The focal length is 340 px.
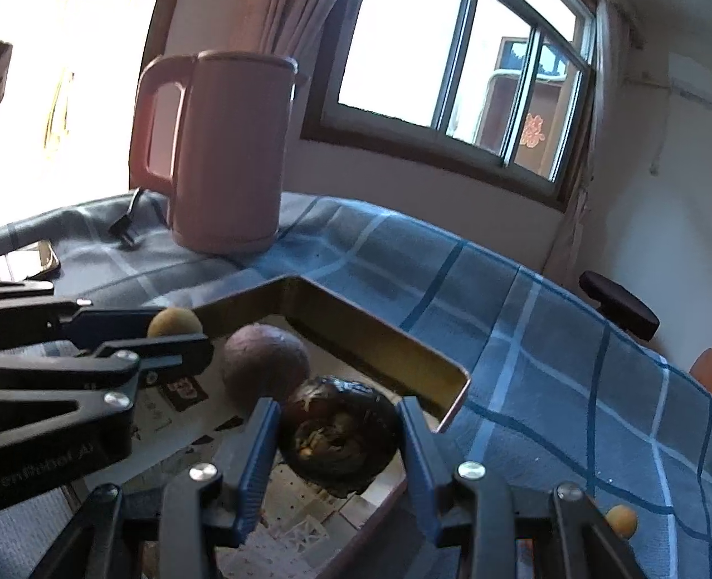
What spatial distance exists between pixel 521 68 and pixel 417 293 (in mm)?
1813

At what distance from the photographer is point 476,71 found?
1.32 m

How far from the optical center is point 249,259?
1.156ft

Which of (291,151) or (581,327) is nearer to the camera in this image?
(581,327)

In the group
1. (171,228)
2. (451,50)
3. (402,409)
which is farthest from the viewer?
(451,50)

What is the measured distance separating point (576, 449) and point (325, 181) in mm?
1129

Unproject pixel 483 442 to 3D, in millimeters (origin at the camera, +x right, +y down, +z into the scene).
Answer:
(86, 99, 198)

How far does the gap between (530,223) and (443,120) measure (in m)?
0.93

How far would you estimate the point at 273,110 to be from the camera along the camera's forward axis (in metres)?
0.32

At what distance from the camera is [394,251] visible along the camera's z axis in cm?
38.7

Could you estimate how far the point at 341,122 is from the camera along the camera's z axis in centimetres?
113.1

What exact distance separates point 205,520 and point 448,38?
166.9cm

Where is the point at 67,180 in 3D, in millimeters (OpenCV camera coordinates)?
(-899, -377, 751)

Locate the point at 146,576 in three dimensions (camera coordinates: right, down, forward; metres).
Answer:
(-0.081, 0.110, 0.077)

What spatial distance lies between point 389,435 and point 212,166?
0.32 m

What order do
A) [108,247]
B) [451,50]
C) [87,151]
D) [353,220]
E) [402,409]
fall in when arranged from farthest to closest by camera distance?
[451,50] → [87,151] → [353,220] → [108,247] → [402,409]

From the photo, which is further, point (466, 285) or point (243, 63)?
point (466, 285)

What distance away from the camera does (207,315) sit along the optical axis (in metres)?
0.19

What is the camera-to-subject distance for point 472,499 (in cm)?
6.2

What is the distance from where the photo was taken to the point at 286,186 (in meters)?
1.12

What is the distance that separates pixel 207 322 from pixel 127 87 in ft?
3.35

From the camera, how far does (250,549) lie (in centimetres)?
10.9

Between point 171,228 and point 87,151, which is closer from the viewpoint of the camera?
point 171,228
